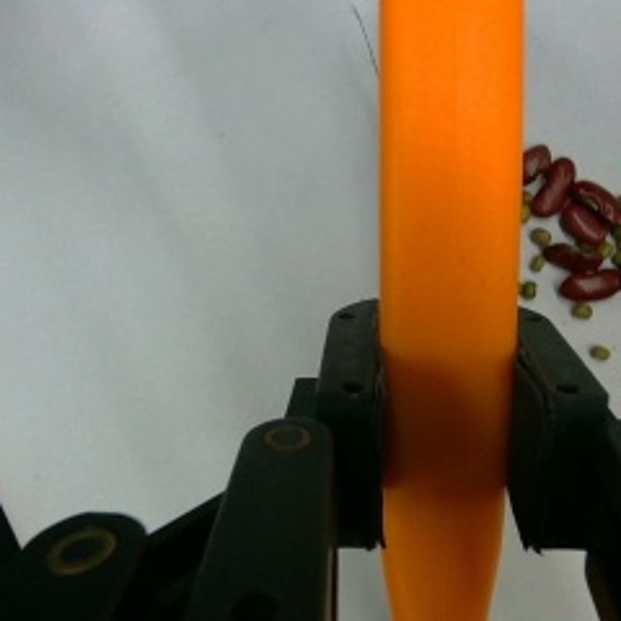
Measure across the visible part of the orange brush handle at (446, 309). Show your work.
True size ≈ 2.0 cm
Endpoints: (381, 309), (516, 309)
Size in the image = 516 - 381 = 135 px
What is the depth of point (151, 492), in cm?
17.2
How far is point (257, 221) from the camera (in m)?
0.165
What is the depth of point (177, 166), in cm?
16.6
